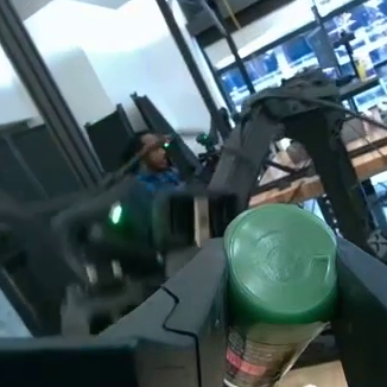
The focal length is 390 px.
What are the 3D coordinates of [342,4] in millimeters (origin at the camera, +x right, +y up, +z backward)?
(1777, 2269, -4390)

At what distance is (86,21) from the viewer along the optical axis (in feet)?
14.349

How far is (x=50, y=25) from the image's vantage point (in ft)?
13.522

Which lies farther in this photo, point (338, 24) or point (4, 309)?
point (338, 24)

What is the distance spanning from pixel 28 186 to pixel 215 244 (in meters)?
3.134

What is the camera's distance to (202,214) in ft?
0.886

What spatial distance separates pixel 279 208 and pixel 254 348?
37mm

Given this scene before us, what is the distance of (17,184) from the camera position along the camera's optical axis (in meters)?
2.949

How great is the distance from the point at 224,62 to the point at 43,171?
272.9cm

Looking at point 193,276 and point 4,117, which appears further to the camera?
point 4,117

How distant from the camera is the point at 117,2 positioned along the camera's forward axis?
182.22 inches

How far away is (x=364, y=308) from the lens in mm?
71

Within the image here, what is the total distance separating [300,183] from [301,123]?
1.191 meters

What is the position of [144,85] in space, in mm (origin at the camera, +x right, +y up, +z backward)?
(-564, 1287, -4696)

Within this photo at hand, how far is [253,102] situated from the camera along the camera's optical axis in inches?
17.59

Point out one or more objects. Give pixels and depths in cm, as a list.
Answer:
- small paint pot [279, 265]: 8.9 cm
- green cap [279, 321]: 8.4 cm

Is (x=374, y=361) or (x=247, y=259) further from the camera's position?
(x=247, y=259)

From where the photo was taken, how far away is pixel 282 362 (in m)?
0.108
